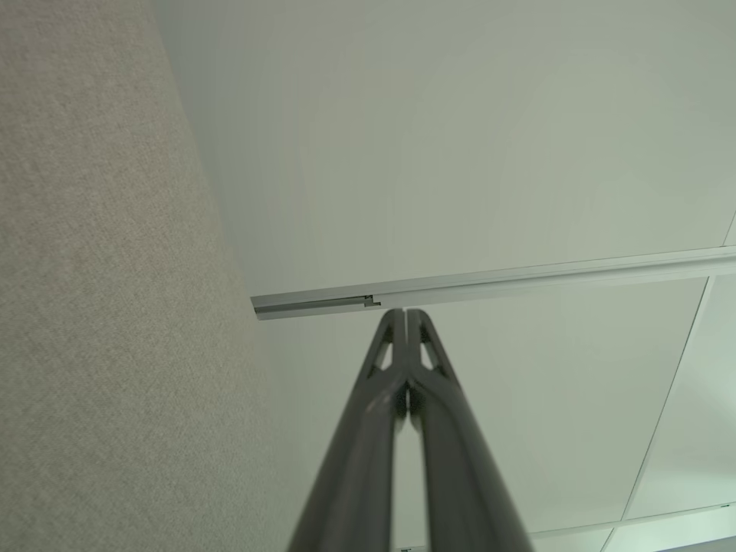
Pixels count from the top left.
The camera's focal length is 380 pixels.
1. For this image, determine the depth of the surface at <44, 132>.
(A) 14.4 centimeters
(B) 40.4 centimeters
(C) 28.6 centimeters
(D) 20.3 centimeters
(D) 20.3 centimeters
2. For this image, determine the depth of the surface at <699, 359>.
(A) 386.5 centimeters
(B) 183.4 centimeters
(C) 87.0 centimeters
(C) 87.0 centimeters
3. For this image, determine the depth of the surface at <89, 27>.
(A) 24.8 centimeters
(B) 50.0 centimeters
(A) 24.8 centimeters
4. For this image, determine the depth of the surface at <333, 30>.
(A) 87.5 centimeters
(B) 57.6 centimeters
(B) 57.6 centimeters
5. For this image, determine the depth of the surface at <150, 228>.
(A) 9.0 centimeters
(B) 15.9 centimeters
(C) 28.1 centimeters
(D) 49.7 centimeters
(C) 28.1 centimeters
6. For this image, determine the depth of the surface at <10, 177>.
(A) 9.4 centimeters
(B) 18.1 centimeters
(B) 18.1 centimeters
